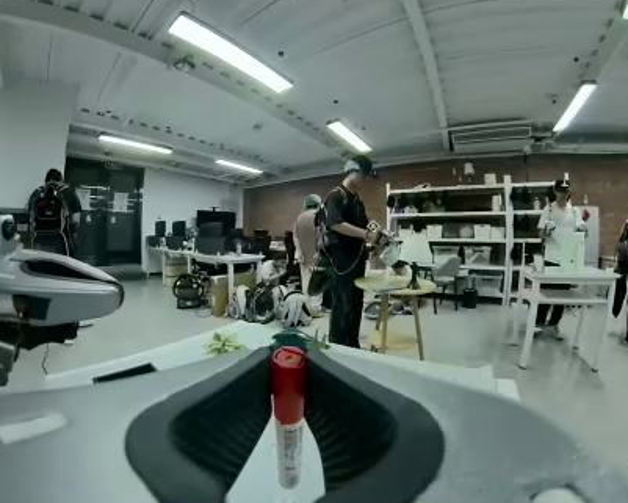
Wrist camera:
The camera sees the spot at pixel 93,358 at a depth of 1.44m.
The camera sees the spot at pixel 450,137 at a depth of 3.42m.
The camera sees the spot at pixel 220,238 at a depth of 2.91m.
